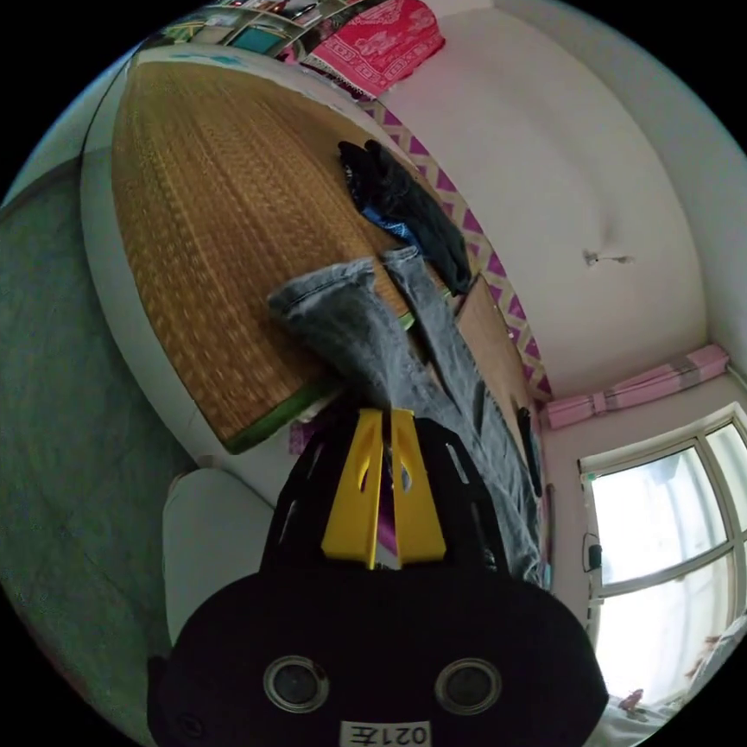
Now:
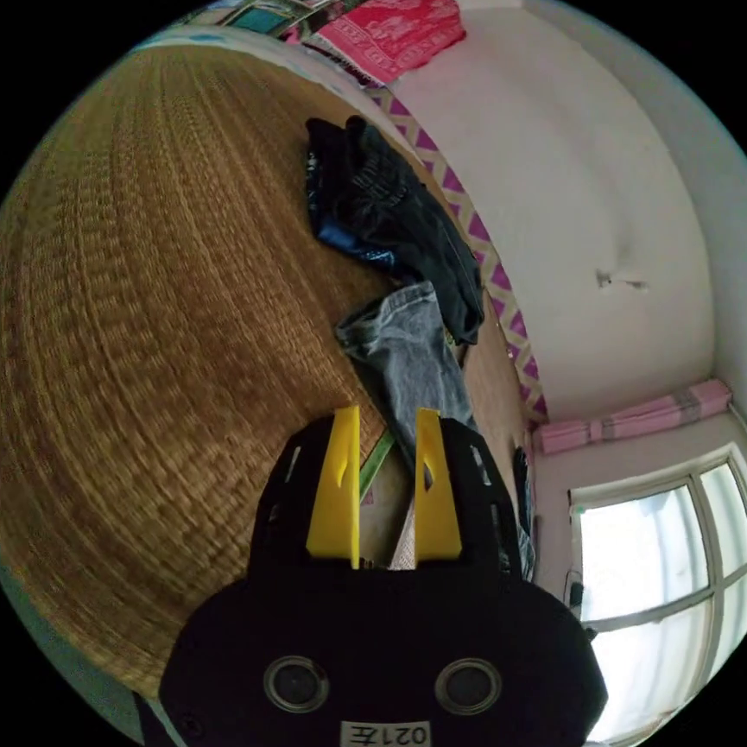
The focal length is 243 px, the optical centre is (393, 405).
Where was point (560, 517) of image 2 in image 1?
[572, 485]
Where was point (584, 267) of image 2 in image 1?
[572, 249]
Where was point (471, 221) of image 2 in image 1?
[465, 217]
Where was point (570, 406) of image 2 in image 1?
[572, 382]
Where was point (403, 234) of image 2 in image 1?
[409, 212]
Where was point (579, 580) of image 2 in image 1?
[596, 543]
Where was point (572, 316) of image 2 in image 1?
[565, 295]
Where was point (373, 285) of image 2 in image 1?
[391, 244]
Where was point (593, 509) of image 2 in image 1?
[604, 476]
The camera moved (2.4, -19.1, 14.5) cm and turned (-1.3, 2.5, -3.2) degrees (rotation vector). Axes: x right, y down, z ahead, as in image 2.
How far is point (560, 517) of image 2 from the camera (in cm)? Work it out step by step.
Match in image 1: (572, 485)
Lens distortion: too large to triangulate
Estimated depth ≈ 151.3 cm
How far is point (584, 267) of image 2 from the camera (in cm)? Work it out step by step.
Match in image 1: (572, 249)
Lens distortion: too large to triangulate
Estimated depth ≈ 134.0 cm
